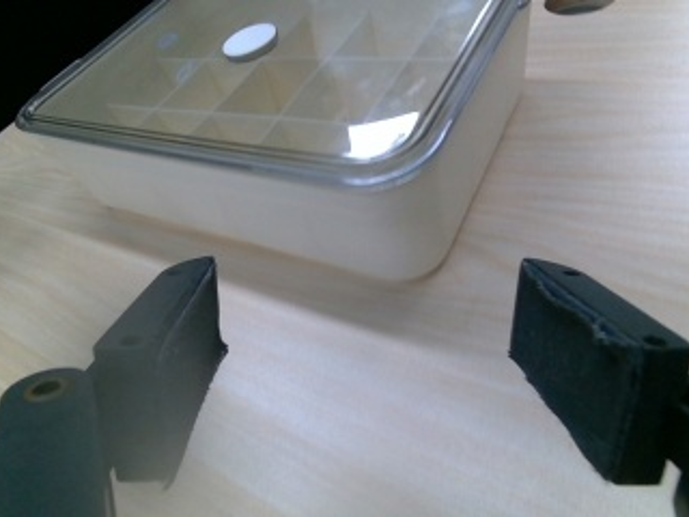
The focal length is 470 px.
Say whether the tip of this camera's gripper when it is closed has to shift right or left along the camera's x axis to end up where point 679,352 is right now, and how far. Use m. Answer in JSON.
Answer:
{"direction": "right", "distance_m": 0.043}

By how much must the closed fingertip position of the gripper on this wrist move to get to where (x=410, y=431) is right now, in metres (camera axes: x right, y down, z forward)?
(0.023, 0.064, 0.079)

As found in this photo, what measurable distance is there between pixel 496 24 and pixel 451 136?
0.067 meters

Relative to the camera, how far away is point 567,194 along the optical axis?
25.0cm

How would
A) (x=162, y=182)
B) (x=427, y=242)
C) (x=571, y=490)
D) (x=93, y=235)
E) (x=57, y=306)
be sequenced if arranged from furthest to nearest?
(x=93, y=235) > (x=57, y=306) > (x=162, y=182) > (x=427, y=242) > (x=571, y=490)

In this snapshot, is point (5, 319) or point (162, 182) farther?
point (5, 319)

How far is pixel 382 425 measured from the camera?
196mm

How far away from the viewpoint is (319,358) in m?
0.223

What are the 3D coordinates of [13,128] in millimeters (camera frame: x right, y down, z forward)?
(-378, -149, 515)

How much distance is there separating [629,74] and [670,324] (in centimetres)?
17.9

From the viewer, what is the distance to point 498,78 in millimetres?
242

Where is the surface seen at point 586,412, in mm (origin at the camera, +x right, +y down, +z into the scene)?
(40, 25, 78)

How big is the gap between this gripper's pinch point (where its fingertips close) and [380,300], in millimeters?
125

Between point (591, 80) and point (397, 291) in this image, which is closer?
point (397, 291)

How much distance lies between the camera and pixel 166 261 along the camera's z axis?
0.296 m

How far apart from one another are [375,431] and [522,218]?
0.435 feet

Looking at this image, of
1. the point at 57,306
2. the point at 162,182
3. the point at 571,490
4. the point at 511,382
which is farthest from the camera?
the point at 57,306

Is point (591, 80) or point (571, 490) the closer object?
point (571, 490)

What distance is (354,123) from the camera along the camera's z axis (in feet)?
0.841

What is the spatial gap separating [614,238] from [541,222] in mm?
33

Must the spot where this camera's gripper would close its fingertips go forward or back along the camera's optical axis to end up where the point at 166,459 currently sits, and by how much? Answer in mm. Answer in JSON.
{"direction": "back", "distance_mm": 41}

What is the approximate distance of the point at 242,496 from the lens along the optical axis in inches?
7.53

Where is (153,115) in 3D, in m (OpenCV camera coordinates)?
(-0.136, -0.102, 0.327)

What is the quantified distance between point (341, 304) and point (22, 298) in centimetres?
23.2

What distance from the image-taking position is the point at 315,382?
216 millimetres

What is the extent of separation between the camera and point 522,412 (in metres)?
0.186

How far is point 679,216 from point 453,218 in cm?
10.4
